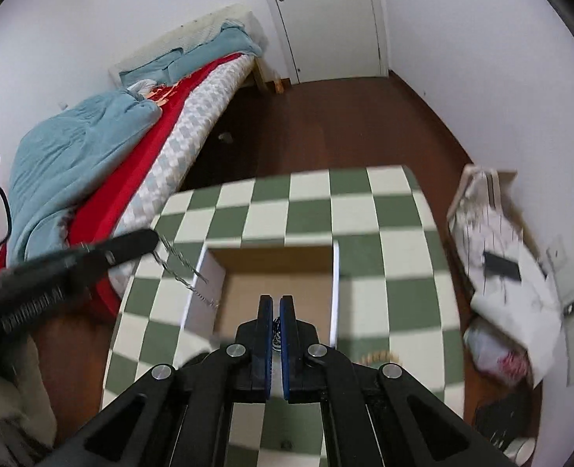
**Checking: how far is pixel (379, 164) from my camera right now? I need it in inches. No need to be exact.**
42

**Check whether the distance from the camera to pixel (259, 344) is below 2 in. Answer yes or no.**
No

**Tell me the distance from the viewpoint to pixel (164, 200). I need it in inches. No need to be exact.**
23

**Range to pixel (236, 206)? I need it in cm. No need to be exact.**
45

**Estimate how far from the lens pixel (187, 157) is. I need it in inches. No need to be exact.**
27

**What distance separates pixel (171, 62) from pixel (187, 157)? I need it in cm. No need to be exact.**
159

